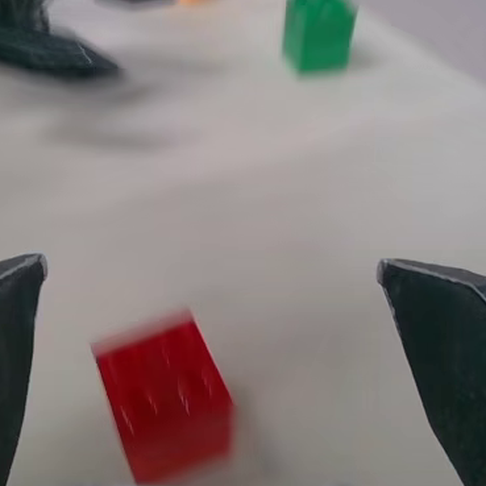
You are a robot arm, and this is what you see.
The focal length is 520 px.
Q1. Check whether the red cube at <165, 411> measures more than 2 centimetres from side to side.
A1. Yep.

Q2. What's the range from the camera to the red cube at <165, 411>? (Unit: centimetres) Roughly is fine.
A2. 14 centimetres.

